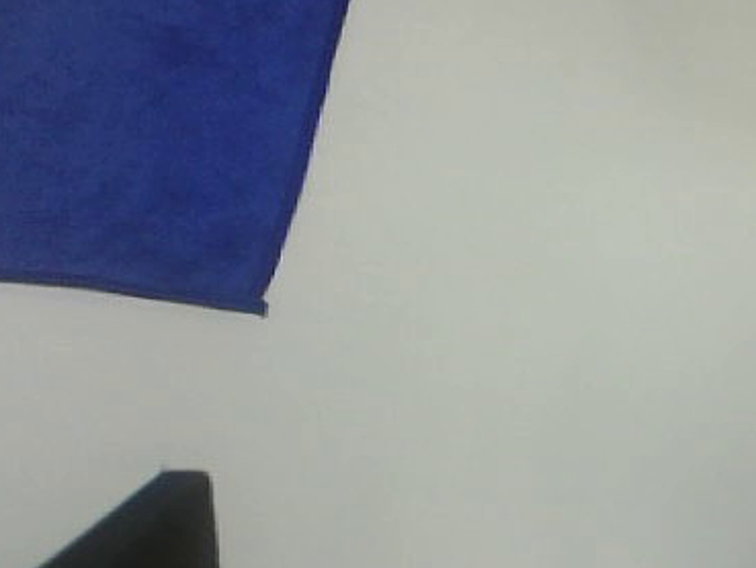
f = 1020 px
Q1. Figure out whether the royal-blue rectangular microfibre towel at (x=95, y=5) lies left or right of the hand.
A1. left

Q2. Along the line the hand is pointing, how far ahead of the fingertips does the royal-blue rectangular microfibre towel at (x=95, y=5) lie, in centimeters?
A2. 37.4cm

